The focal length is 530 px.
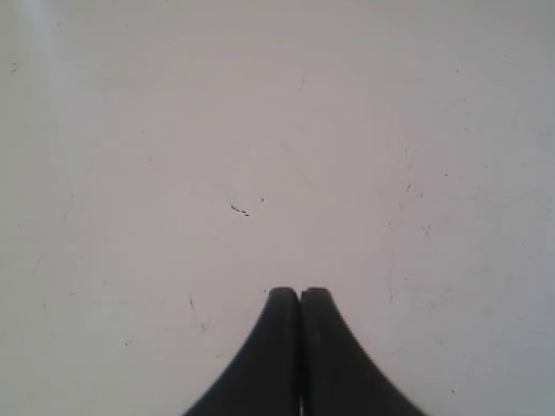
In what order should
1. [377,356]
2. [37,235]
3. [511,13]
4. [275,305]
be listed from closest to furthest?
[275,305] < [377,356] < [37,235] < [511,13]

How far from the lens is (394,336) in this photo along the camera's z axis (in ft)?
0.800

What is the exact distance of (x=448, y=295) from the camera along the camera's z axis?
0.261 m

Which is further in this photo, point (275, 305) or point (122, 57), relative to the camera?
point (122, 57)

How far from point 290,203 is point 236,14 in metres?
0.242

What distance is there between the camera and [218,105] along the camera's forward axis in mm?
370

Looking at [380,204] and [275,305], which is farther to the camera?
[380,204]

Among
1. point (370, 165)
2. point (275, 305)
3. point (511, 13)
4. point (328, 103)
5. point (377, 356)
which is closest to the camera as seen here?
point (275, 305)

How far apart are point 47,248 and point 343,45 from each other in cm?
28.4

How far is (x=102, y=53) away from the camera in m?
0.412

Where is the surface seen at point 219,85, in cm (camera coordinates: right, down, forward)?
(-4.2, -9.0, 38.9)

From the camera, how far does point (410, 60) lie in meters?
0.426

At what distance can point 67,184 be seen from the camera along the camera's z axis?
0.307 m

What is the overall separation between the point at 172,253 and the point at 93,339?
0.055 m

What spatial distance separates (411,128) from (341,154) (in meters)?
0.059

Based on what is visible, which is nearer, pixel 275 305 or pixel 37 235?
pixel 275 305

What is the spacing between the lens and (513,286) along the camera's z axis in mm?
268

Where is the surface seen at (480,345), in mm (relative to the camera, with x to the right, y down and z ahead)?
(91, 62, 242)

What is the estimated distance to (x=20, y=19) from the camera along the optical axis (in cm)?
44.5

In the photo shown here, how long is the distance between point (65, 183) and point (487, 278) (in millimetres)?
234

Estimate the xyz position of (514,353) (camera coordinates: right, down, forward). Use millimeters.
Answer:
(106, 65, 241)

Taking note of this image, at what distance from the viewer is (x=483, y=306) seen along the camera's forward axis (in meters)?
0.258

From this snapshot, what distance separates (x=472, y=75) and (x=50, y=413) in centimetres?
36.1
